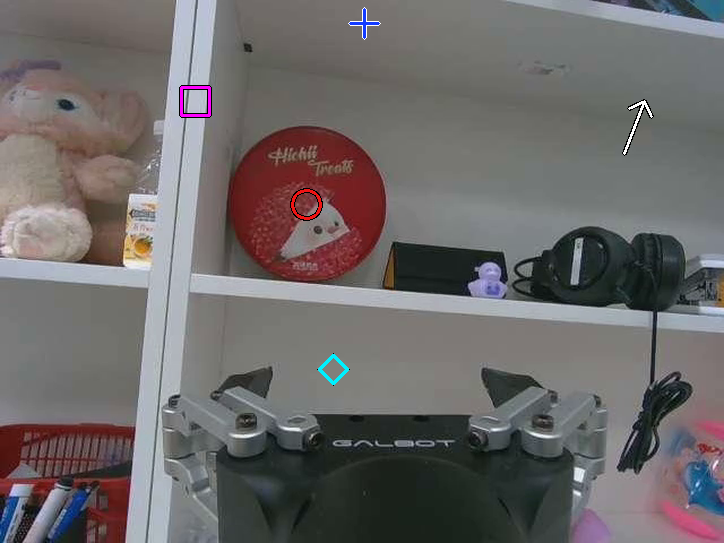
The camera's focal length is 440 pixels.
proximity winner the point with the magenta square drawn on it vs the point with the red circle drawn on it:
The point with the magenta square drawn on it
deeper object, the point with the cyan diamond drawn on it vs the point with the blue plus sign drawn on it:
The point with the cyan diamond drawn on it
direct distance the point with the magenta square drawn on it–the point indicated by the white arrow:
664 mm
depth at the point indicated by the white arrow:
682 mm
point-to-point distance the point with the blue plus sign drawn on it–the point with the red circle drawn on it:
237 mm
